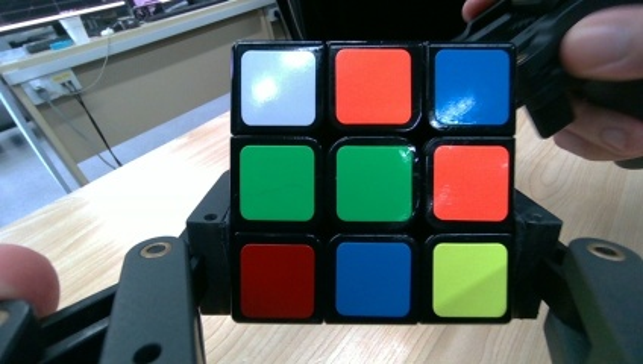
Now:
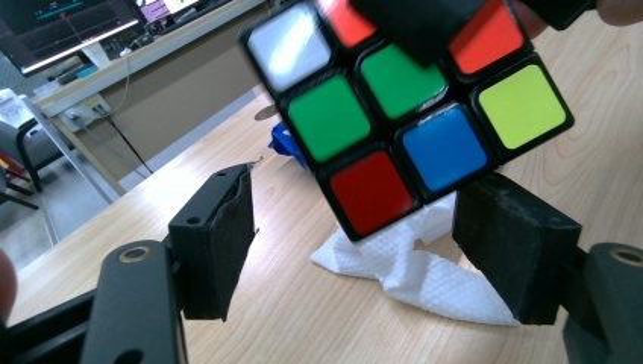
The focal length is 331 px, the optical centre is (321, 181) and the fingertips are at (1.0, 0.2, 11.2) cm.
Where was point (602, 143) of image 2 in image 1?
[569, 191]
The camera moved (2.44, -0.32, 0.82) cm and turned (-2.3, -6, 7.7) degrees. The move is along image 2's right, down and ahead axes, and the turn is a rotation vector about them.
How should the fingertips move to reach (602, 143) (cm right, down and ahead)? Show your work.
Match in image 1: (569, 191)
Lens distortion: small
Without the rotation = (569, 191) rotated by (2.3, 6, -7.7) degrees = (626, 139)
Parallax in x = 626 - 602 = 24 px
Pixels from centre = 626 - 321 = 305 px
Depth = (focal length * move right - pixels from centre * move ahead) / parallax = (331 * 2.44 - 305 * 0.82) / 24 = (807.64 - 250.1) / 24 = 557.54 / 24 = 23.2 cm
Right of the camera ~ 20.0 cm
Down from the camera ~ -2.7 cm
From the fingertips = (right, down, depth) - fingertips = (20.0, -2.7, 23.2) - (1.0, 0.2, 11.2) = (19.0, -2.9, 12.0) cm
Between the fingers? no
